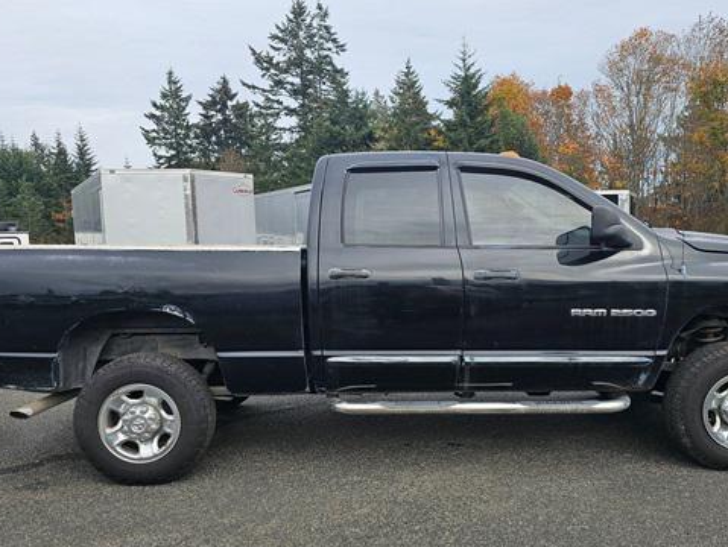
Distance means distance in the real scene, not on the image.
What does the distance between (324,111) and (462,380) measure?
150ft

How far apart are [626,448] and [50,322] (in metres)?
3.83

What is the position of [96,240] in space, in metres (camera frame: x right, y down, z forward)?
(-5.83, -0.70, 14.67)

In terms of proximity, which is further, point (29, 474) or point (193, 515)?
point (29, 474)

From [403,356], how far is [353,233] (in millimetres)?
831

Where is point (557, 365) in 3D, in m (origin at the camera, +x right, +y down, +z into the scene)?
(1.20, 0.57, 4.03)

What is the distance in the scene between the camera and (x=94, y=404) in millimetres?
3962

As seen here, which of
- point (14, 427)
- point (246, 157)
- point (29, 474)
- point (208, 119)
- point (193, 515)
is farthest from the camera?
point (208, 119)

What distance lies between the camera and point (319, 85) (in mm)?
59118

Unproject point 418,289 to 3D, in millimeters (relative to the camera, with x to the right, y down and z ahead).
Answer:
(334, 98, 3994)

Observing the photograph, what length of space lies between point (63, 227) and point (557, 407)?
63.6 meters

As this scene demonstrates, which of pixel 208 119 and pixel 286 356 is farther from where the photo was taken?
pixel 208 119

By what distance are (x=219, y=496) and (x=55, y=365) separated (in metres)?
1.32

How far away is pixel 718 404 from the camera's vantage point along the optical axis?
3.96 metres

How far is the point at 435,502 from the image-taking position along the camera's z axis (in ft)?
11.9

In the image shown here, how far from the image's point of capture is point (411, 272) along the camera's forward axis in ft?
13.2

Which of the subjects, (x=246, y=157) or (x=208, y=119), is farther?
(x=208, y=119)

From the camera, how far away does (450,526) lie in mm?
3302

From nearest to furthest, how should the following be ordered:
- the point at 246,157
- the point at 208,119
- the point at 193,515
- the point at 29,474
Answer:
the point at 193,515
the point at 29,474
the point at 246,157
the point at 208,119

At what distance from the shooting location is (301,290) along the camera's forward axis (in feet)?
13.2

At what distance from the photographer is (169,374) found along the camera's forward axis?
400 centimetres

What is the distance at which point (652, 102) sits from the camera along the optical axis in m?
36.5

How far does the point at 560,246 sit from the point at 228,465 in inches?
101
